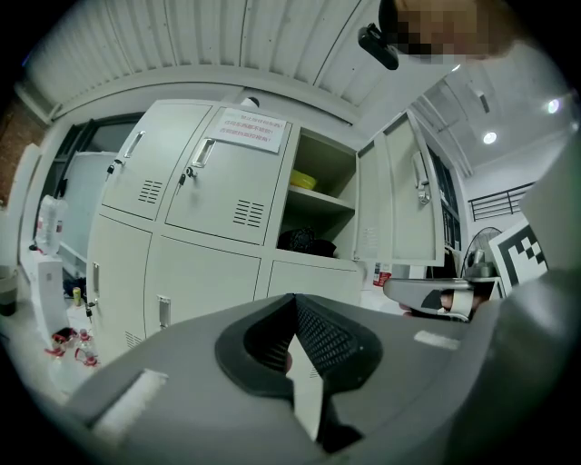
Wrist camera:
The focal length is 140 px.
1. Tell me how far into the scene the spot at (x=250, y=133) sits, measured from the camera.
34.9 cm.
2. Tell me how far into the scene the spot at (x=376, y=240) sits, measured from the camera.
32.9 cm.
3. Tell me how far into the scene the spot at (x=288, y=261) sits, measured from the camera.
33.6 cm.
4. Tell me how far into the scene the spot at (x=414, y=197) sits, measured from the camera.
24.0 cm.
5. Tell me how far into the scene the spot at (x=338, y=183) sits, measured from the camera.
65.7 cm.
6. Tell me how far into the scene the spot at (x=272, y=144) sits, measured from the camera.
36.3 cm.
